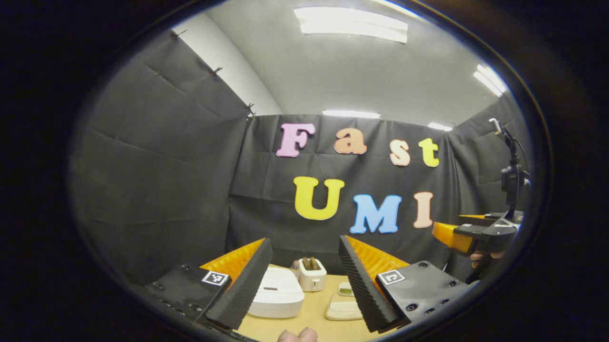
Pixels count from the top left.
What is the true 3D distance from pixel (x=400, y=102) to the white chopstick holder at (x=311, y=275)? Roughly 3.28 m in a straight line.
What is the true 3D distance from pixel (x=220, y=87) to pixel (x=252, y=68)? Roughly 1.70 m in a straight line.
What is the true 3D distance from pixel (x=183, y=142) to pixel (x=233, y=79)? Roughly 1.64 m in a straight line.
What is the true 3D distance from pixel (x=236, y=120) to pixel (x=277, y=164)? Roughly 0.68 m in a straight line.
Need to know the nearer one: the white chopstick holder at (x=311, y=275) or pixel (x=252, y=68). Pretty sure it's the white chopstick holder at (x=311, y=275).
